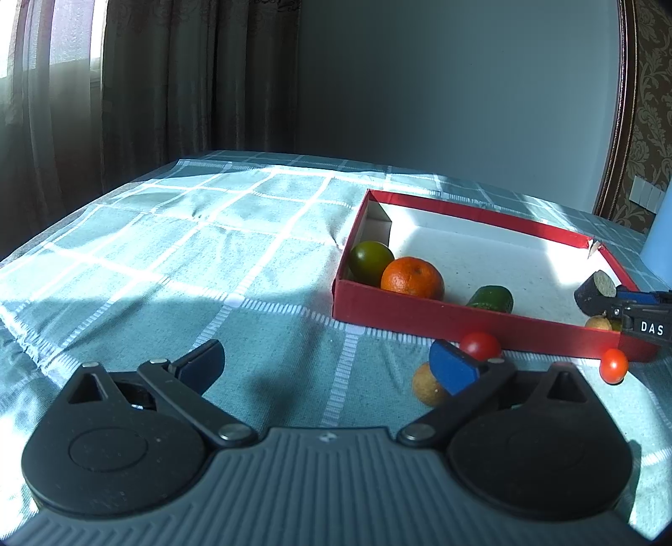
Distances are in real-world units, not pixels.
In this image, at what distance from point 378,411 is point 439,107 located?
1.114m

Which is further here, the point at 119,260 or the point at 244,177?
the point at 244,177

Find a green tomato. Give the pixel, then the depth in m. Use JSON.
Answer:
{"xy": [370, 262], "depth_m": 0.227}

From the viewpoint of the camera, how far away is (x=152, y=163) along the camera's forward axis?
2.473ft

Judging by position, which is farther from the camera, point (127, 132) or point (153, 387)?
point (127, 132)

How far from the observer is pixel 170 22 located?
1.860 feet

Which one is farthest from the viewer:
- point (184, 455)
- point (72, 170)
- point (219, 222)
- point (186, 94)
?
point (186, 94)

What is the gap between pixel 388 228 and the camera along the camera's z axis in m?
0.333

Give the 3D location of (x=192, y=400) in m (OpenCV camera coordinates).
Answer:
(-0.036, 0.036, 0.072)

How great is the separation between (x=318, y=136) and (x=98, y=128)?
881 mm

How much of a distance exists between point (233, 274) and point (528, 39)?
118.8cm

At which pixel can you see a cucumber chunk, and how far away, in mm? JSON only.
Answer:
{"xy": [491, 298], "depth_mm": 191}

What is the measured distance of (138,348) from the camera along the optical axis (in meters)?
0.166

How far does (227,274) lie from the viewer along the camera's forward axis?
0.243 meters

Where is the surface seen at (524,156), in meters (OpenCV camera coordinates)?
(0.697, -0.389, 0.903)

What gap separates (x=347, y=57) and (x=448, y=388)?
125.4cm

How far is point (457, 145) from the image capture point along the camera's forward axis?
1009mm

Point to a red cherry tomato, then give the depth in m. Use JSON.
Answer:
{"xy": [481, 344], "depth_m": 0.169}

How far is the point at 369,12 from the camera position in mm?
894

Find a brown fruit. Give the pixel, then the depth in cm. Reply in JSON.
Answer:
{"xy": [424, 384], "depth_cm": 14.7}

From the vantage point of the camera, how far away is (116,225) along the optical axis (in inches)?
12.01
